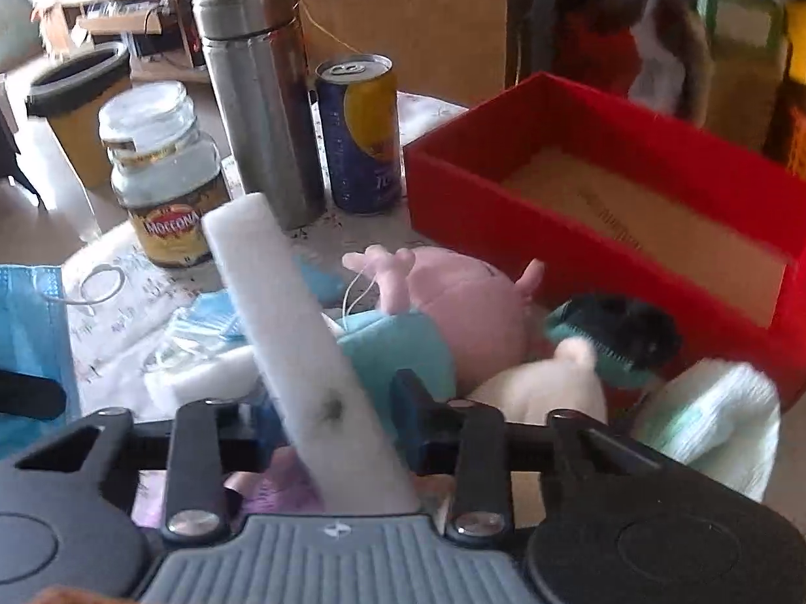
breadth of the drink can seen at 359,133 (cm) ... 5.2
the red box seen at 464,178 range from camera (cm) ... 27.7
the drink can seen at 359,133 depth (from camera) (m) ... 0.316
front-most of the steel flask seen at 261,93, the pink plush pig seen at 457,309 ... pink plush pig
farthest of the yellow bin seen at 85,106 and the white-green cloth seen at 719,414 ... yellow bin
